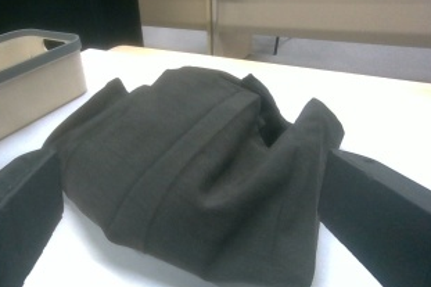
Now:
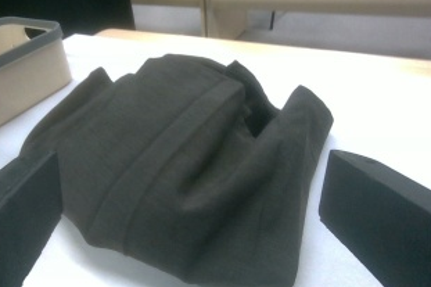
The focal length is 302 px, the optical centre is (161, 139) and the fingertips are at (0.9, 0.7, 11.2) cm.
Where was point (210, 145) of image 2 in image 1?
[229, 149]
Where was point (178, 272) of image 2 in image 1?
[197, 269]
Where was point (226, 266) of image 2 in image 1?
[246, 264]
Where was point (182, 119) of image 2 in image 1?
[202, 124]
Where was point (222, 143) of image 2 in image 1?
[239, 149]
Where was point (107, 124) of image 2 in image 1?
[128, 127]
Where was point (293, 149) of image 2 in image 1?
[308, 155]
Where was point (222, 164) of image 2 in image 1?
[239, 168]
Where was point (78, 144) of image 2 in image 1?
[99, 146]
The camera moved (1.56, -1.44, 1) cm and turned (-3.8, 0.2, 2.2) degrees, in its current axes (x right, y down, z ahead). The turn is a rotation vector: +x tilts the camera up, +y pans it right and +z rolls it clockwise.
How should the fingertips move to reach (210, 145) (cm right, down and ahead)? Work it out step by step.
In image 1: (229, 149)
Lens distortion: small
Corrected for the turn = (229, 149) rotated by (3.8, -0.2, -2.2) degrees = (228, 126)
Parallax in y = 126 - 145 = -19 px
Pixels from centre = 126 - 139 = -13 px
Depth = (focal length * move down - pixels from centre * move ahead) / parallax = (302 * (-1.44) - (-13) * 1) / (-19) = (-434.88 - (-13)) / (-19) = -421.88 / (-19) = 22.2 cm
Right of the camera = (x - centre x) * depth / focal length = (210 - 161) * 22.2 / 302 = 3.6 cm
Down from the camera = (y - centre y) * depth / focal length = (145 - 139) * 22.2 / 302 = 0.4 cm
Offset = (right, down, depth) - fingertips = (3.6, 0.4, 22.2) - (0.9, 0.7, 11.2) = (2.7, -0.3, 11.0) cm
Between the fingers? no
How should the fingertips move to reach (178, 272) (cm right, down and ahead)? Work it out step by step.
In image 1: (197, 269)
Lens distortion: small
Corrected for the turn = (197, 269) rotated by (3.8, -0.2, -2.2) degrees = (199, 244)
Parallax in y = 244 - 272 = -28 px
Pixels from centre = 244 - 139 = 105 px
Depth = (focal length * move down - pixels from centre * move ahead) / parallax = (302 * (-1.44) - 105 * 1) / (-28) = (-434.88 - 105) / (-28) = -539.88 / (-28) = 19.3 cm
Right of the camera = (x - centre x) * depth / focal length = (178 - 161) * 19.3 / 302 = 1.1 cm
Down from the camera = (y - centre y) * depth / focal length = (272 - 139) * 19.3 / 302 = 8.5 cm
Offset = (right, down, depth) - fingertips = (1.1, 8.5, 19.3) - (0.9, 0.7, 11.2) = (0.2, 7.8, 8.1) cm
Between the fingers? no
